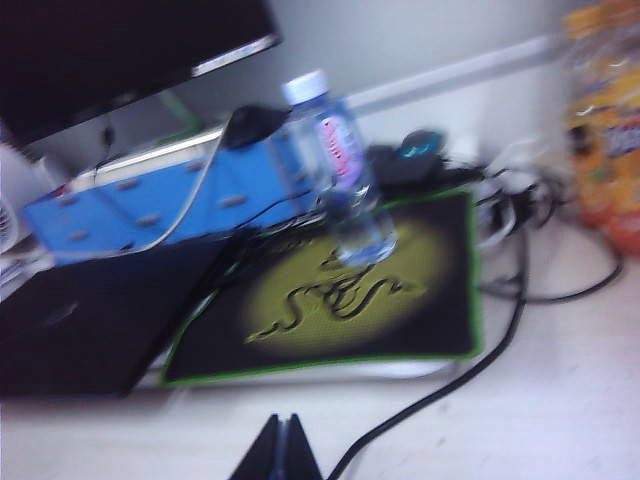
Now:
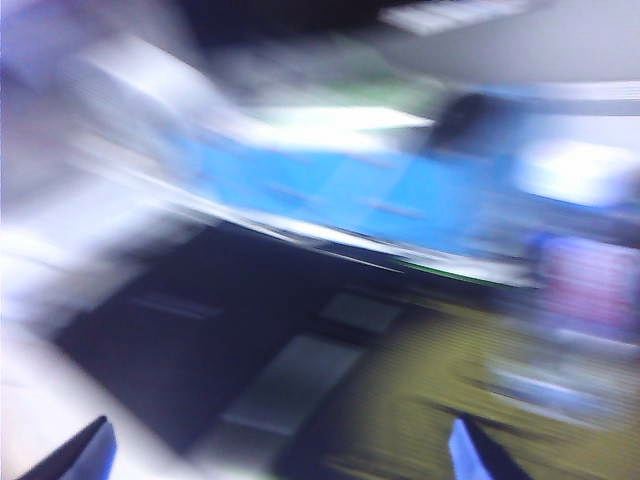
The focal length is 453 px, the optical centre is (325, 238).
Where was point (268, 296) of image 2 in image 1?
[164, 277]
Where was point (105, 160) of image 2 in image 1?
out of view
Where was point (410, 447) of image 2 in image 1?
[292, 311]
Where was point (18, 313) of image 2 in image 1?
out of view
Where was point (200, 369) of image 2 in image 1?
[116, 331]
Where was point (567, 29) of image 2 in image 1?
[337, 59]
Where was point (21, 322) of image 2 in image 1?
out of view
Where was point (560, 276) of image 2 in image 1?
hidden
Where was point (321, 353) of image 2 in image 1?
[217, 296]
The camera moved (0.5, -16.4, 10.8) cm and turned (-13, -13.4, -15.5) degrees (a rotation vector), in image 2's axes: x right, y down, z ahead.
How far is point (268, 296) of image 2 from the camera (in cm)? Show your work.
In image 1: (164, 277)
Lens distortion: small
With the camera's turn undone = (164, 277) rotated by (13, 13.4, 15.5) degrees = (283, 146)
Parallax in y = 146 − 296 = -150 px
Pixels from centre = 146 − 238 = -92 px
Depth = (focal length × move down − pixels from centre × move ahead) / parallax = (453 × (-16.4) − (-92) × 10.8) / (-150) = (-7429.2 − (-993.6)) / (-150) = -6435.6 / (-150) = 42.9 cm
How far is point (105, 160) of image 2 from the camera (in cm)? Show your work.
In image 1: out of view, so can't triangulate
Depth ≈ 83.9 cm
